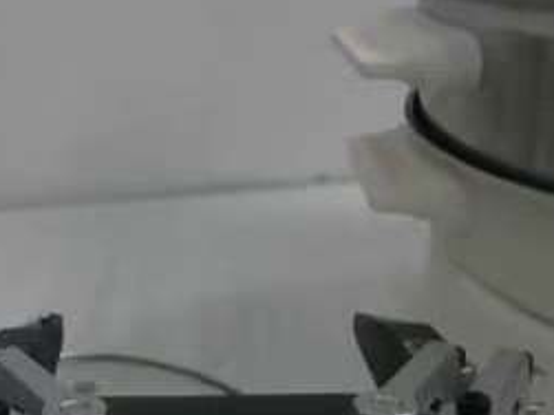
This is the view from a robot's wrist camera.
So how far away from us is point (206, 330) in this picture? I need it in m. About 0.470 m
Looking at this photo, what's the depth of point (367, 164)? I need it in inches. About 13.9 in
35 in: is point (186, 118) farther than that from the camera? No
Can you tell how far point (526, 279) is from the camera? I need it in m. About 0.297 m
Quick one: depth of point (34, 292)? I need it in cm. About 52.1 cm
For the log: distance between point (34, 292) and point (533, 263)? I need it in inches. About 14.1 in
